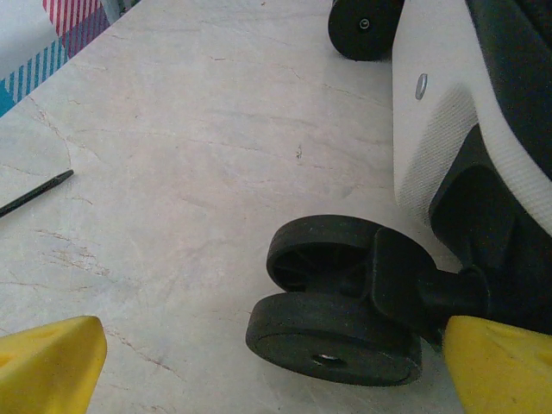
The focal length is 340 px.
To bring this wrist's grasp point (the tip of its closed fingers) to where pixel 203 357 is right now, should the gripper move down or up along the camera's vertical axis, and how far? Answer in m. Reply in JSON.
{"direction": "down", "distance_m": 0.027}

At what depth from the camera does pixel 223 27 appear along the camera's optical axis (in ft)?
1.08

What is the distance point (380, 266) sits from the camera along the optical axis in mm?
99

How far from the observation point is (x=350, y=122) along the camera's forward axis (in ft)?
0.76

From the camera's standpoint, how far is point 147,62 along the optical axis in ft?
0.95

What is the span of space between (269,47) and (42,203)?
0.22 metres

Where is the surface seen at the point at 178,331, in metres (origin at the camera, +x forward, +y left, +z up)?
(0.146, 0.040, -0.054)

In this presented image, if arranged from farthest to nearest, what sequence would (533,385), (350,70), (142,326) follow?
(350,70) > (142,326) > (533,385)

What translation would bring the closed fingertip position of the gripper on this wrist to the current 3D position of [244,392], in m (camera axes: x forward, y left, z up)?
(0.038, 0.011, -0.037)

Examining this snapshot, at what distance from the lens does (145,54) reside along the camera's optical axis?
0.30 metres

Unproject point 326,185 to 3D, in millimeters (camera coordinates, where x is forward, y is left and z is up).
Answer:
(197, -32, 13)

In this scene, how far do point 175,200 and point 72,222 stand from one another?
0.06m

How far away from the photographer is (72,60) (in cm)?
29.6

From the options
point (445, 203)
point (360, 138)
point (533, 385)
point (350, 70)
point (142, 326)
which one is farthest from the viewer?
point (350, 70)

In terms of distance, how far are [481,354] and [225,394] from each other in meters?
0.09

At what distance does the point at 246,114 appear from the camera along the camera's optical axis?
241mm

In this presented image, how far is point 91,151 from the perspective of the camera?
8.68 inches

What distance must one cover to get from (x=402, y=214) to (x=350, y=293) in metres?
0.09

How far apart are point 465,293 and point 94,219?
178 millimetres

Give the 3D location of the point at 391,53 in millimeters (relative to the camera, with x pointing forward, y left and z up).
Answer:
(271, -97, 124)

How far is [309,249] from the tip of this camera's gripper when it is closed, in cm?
3.2

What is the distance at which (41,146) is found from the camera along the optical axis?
225 millimetres

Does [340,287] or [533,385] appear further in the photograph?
[340,287]

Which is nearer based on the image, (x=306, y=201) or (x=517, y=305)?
(x=517, y=305)

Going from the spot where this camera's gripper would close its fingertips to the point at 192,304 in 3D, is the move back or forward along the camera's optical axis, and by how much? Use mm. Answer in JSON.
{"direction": "forward", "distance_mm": 61}

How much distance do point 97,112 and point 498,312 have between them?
0.871ft
